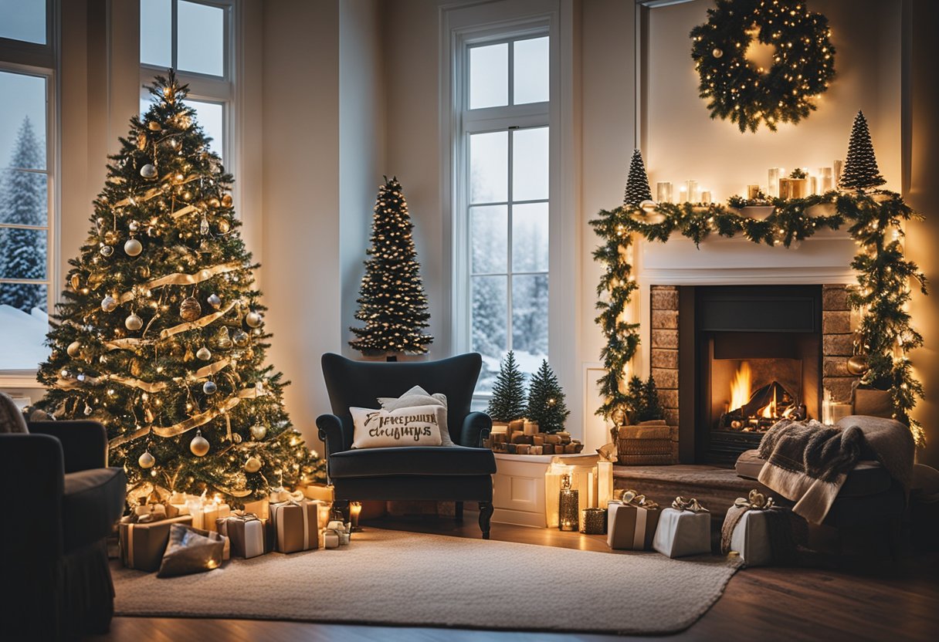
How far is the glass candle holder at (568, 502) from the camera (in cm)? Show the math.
Opposite edges: (568, 474), (568, 531)
True span ~ 32.6 cm
Span in pixels = 531 - 474 = 57 px
Focal length ~ 910 px
Distance = focal length * true span / span in pixels = 910 * 32.6 / 57 = 520.5 cm
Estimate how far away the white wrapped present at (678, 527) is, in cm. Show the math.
Opposite edges: (680, 496), (680, 558)
True span ~ 30.5 cm
Span in pixels = 558 - 496 = 62 px
Distance = focal length * true span / span in pixels = 910 * 30.5 / 62 = 447.7 cm
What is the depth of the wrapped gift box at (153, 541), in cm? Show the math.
Opposite edges: (118, 524), (190, 524)
True span ~ 33.6 cm
Span in pixels = 190 - 118 = 72 px
Distance = focal length * true span / span in pixels = 910 * 33.6 / 72 = 424.7 cm
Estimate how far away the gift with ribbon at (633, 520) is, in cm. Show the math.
Opposite edges: (632, 490), (632, 550)
True span ~ 30.8 cm
Span in pixels = 550 - 490 = 60 px
Distance = focal length * true span / span in pixels = 910 * 30.8 / 60 = 467.1 cm
